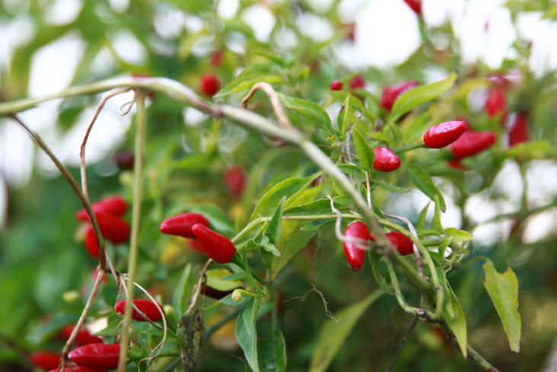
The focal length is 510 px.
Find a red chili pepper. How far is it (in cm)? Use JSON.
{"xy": [97, 356], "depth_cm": 23.6}
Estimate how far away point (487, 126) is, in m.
0.347
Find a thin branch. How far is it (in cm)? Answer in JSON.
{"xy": [88, 131], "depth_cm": 21.9}
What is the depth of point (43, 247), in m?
0.457
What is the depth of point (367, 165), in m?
0.234
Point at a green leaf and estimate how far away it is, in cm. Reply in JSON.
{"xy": [504, 301], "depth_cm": 23.3}
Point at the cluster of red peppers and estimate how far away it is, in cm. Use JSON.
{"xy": [106, 222], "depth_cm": 31.6}
